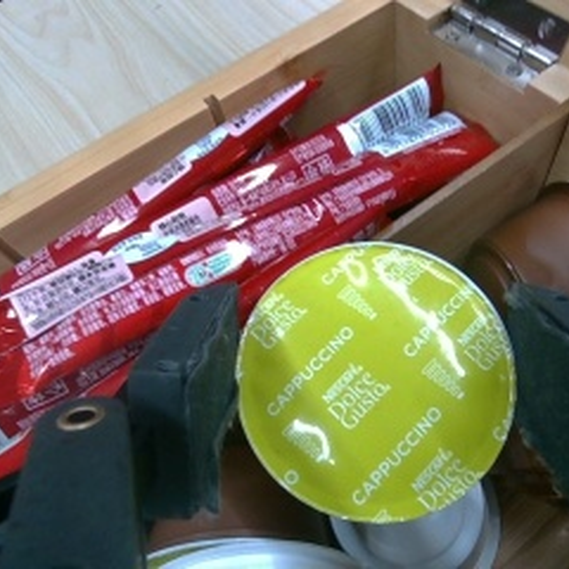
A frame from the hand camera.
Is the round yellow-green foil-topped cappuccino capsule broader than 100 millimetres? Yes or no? No
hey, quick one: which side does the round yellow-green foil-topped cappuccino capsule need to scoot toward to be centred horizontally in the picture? Left
